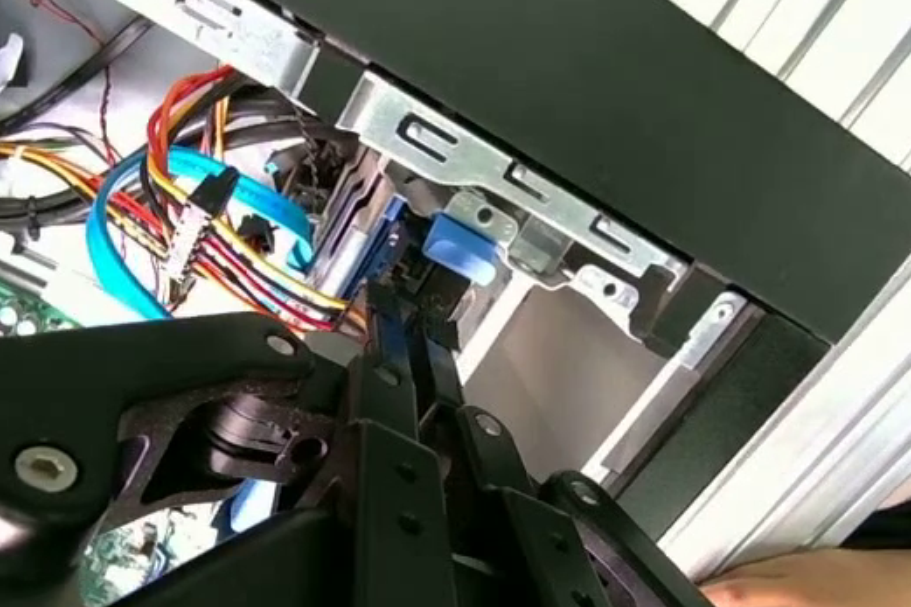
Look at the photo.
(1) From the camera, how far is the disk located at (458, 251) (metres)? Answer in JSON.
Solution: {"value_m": 0.154}
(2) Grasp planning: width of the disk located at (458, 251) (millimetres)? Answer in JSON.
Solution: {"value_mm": 11}
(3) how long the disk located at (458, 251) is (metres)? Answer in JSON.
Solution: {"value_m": 0.017}
